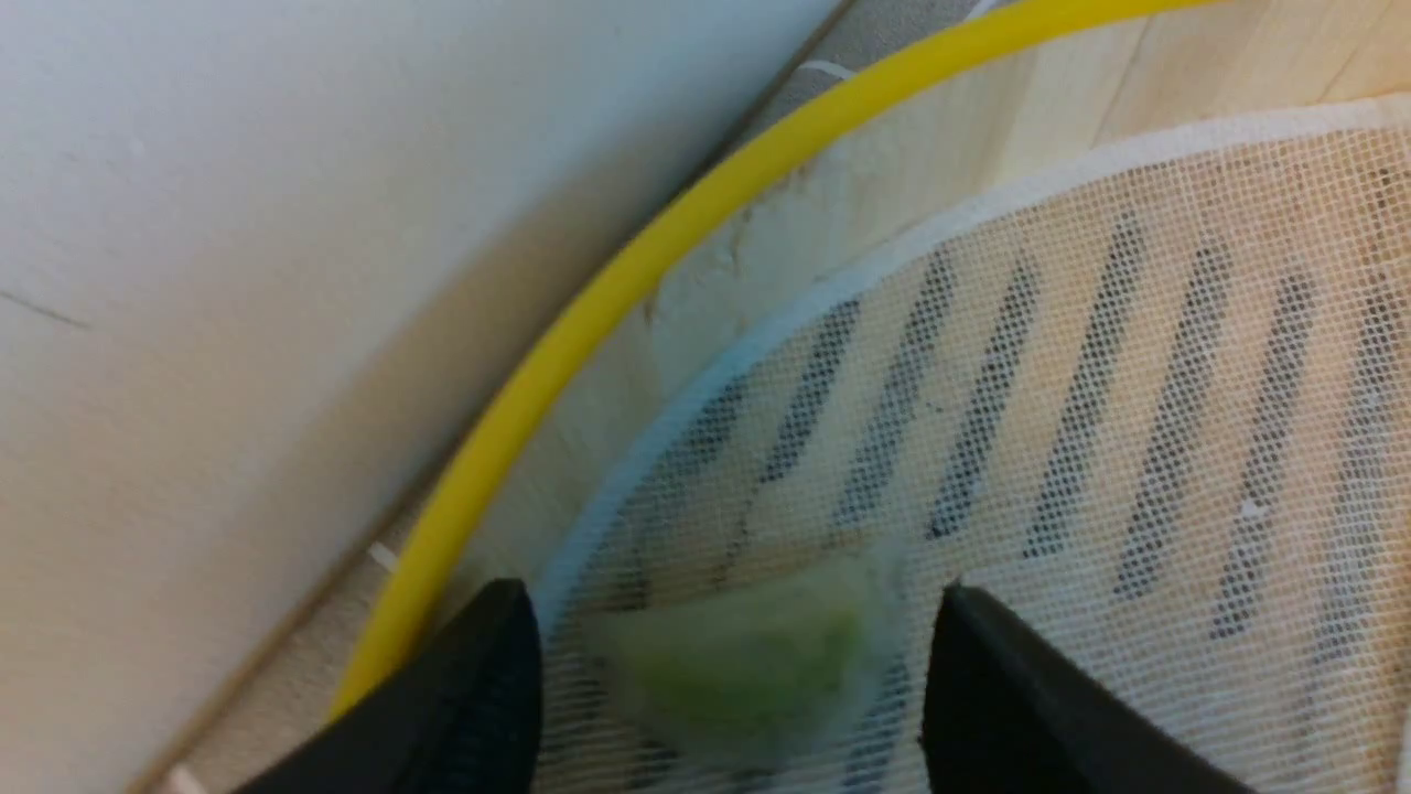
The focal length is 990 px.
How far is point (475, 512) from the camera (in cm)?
11.5
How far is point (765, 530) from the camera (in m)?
0.15
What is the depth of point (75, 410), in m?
0.13
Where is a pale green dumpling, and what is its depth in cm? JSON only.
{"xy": [742, 671], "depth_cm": 14.4}
